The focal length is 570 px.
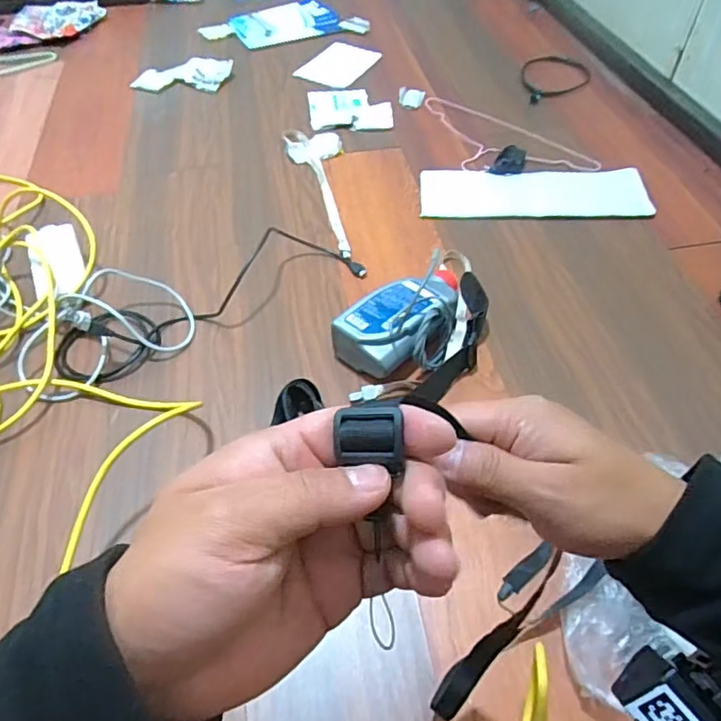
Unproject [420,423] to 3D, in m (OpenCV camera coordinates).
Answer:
(0.021, 0.022, 0.203)

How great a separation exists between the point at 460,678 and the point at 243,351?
1.719 ft

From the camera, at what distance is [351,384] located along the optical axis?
80.4 centimetres

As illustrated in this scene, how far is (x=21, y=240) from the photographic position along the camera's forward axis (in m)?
0.933

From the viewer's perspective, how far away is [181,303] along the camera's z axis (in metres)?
0.893

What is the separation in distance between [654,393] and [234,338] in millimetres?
609

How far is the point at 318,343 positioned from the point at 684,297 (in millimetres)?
585

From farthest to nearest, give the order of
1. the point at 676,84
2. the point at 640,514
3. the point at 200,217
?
the point at 676,84
the point at 200,217
the point at 640,514

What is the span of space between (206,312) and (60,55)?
1.033 meters

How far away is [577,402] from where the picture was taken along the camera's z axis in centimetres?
75.5

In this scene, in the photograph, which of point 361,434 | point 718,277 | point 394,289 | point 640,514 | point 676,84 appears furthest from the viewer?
point 676,84

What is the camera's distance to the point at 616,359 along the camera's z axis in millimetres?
819

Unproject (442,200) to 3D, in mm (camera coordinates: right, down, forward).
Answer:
(153, -299, 1069)

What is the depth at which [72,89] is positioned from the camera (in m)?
1.335

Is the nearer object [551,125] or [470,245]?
[470,245]

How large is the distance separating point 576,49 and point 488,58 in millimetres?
211

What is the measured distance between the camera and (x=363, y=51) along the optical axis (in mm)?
1436

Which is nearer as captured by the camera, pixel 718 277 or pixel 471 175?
pixel 718 277

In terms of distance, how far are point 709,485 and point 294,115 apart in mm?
1224

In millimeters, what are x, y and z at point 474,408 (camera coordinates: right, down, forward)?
(52, 22, 265)

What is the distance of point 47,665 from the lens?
0.171m

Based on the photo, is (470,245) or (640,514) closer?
(640,514)

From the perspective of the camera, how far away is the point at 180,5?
5.378 ft
